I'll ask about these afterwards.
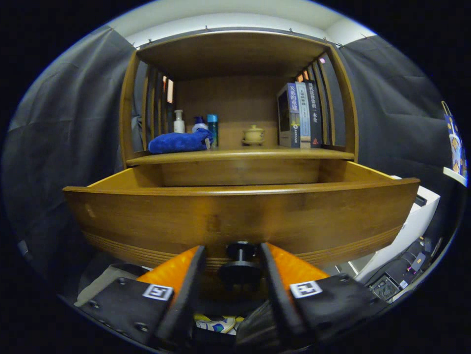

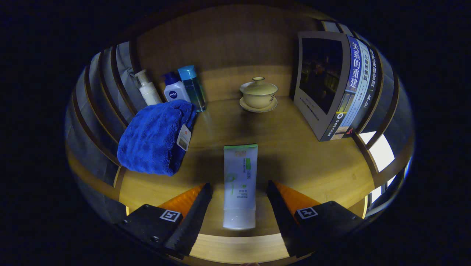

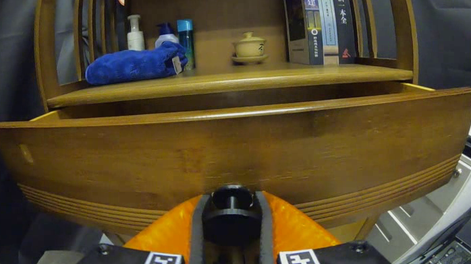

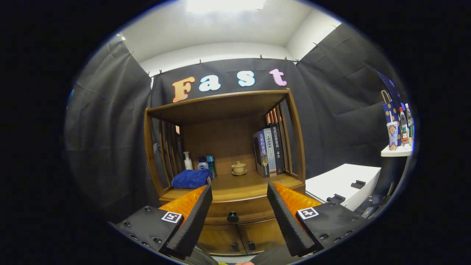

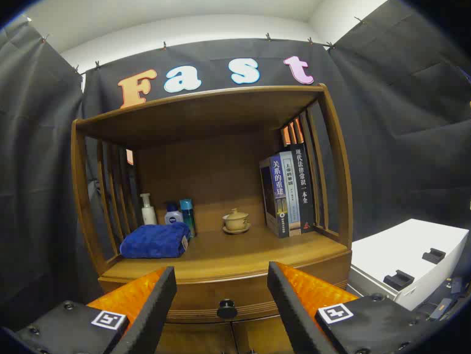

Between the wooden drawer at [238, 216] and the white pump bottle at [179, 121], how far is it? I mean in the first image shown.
Close to 24.3 inches.
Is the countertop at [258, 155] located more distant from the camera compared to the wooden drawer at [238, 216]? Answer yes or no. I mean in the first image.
yes
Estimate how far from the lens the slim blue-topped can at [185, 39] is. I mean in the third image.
Somewhere near 20.8 inches.
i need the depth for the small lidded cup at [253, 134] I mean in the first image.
About 23.8 inches from the camera.
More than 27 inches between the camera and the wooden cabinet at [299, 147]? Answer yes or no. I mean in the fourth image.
no
